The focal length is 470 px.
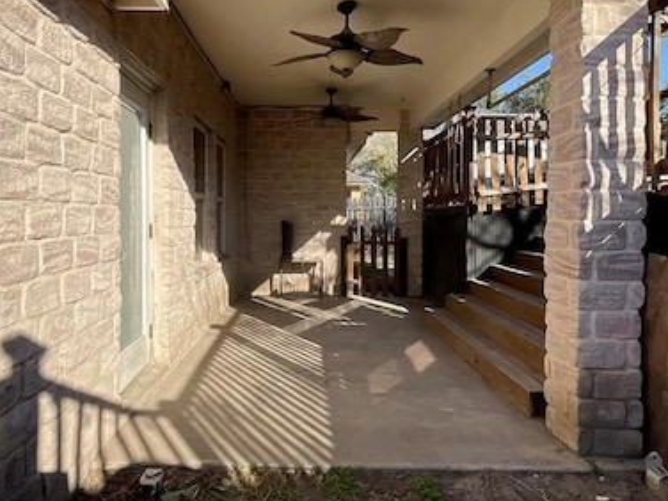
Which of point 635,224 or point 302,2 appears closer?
point 635,224

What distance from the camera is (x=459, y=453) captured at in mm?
2608

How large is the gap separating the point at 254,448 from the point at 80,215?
4.95 feet

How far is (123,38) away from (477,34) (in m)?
3.18

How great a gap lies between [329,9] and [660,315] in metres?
3.13

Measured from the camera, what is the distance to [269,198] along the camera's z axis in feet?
24.1

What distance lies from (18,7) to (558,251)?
2.81 meters

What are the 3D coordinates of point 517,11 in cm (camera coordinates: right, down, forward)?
(142, -188, 365)

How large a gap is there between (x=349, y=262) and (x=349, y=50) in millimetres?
4148

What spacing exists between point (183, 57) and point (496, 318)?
142 inches

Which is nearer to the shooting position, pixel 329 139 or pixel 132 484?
pixel 132 484

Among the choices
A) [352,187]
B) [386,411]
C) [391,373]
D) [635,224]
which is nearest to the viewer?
[635,224]

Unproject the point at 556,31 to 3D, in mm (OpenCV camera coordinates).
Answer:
(1271, -1270, 2701)

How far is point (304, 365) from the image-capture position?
13.0 ft

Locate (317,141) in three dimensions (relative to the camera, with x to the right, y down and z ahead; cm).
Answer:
(-29, -175, 734)

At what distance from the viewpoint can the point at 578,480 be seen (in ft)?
7.96

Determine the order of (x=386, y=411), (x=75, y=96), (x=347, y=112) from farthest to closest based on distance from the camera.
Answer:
(x=347, y=112) → (x=386, y=411) → (x=75, y=96)

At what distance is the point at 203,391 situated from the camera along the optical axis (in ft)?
11.0

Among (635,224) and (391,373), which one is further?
(391,373)

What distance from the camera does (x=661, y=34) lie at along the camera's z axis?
8.38 ft

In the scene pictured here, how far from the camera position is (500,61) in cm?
458

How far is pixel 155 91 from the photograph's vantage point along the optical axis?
11.7 feet

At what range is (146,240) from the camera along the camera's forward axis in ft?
11.6
